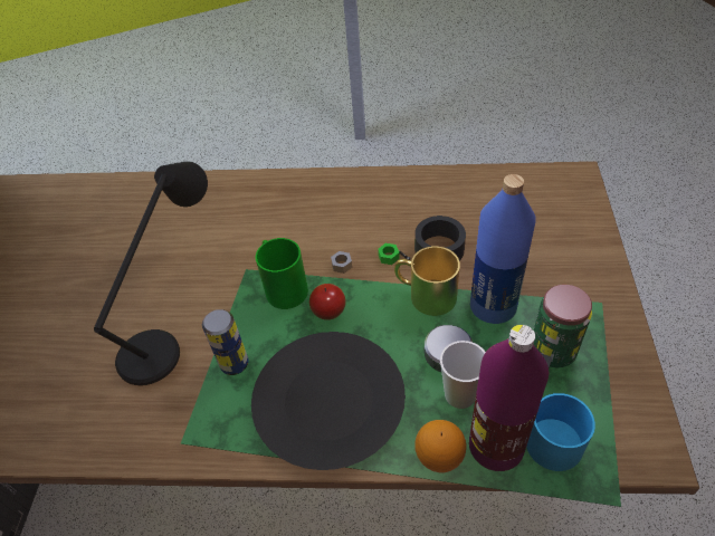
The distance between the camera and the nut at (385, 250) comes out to 128.8 cm.
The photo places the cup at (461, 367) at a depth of 105.8 cm.
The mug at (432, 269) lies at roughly 121.0 cm from the camera.
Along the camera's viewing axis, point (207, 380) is 112.3 cm out.
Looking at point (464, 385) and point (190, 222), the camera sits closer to point (464, 385).
